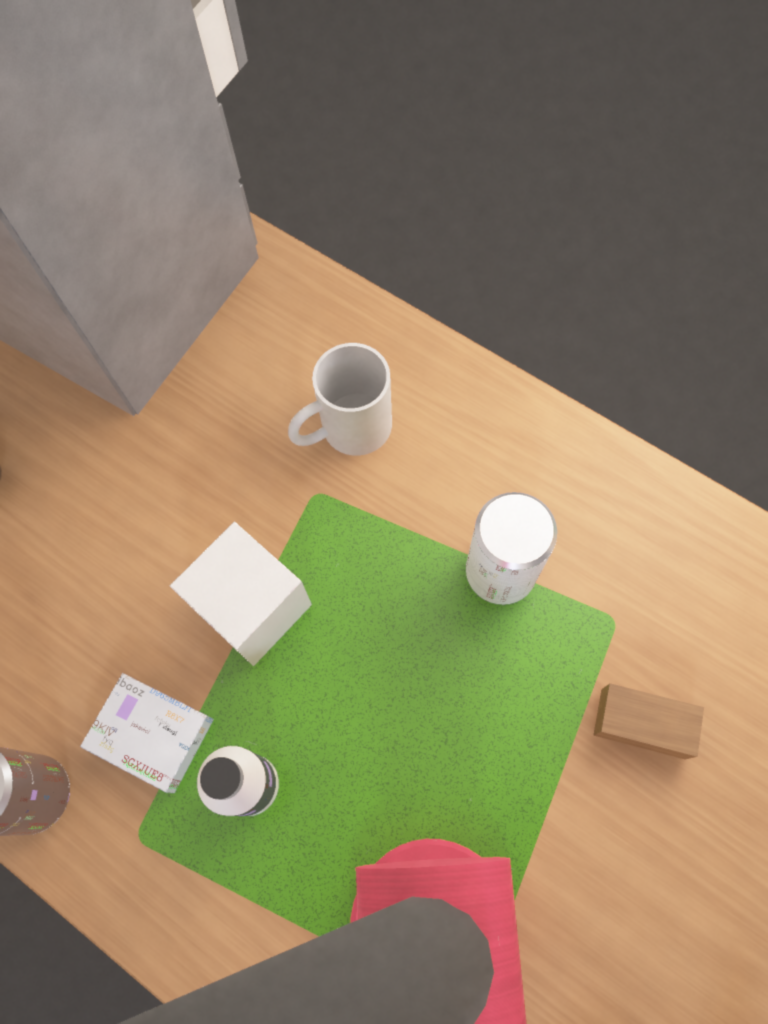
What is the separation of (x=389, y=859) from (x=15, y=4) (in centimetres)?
64.5

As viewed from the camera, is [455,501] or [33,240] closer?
[33,240]

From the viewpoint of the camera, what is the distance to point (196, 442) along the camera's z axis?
0.846 m

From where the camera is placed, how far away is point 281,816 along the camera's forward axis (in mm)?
722

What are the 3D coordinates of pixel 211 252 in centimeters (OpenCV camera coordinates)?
(-16.9, -25.5, 83.0)

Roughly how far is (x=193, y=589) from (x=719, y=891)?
1.639 ft

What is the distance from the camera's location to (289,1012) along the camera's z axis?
0.775 ft

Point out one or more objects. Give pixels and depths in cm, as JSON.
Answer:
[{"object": "can", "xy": [510, 547], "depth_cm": 67.1}]

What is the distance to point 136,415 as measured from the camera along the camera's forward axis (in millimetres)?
858

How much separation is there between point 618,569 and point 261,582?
33.1cm

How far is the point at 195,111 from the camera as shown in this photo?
701mm

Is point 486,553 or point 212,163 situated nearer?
point 486,553

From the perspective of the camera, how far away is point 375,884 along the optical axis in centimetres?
50.9

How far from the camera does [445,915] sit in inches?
17.91

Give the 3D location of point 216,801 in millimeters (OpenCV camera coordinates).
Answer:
(-125, 217, 633)

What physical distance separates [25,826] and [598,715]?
0.481 m

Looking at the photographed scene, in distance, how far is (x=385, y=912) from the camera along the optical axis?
0.418 metres

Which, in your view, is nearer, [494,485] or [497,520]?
[497,520]
